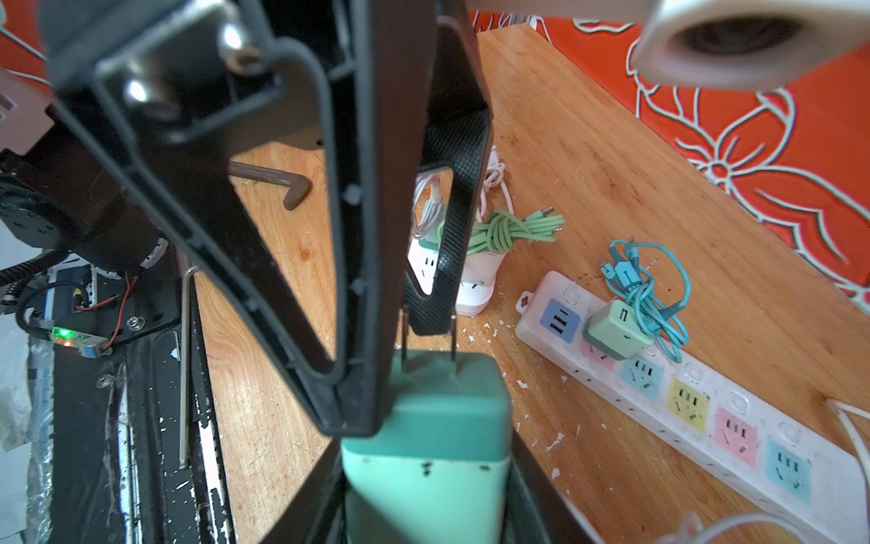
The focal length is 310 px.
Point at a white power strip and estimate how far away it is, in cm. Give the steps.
Location: (683, 400)
Edge pixels: (675, 448), (723, 376)
Apparent span = sqrt((723 - 675)^2 + (448 - 376)^2) = 87 px
Real span: about 8.3 cm
Distance = focal length * real span / apparent span = 310 * 8.3 / 87 = 29.6 cm
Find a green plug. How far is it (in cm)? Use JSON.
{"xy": [429, 425], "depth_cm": 7.0}
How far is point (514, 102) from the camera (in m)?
0.534
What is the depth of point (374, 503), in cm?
7.2
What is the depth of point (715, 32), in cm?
6.7
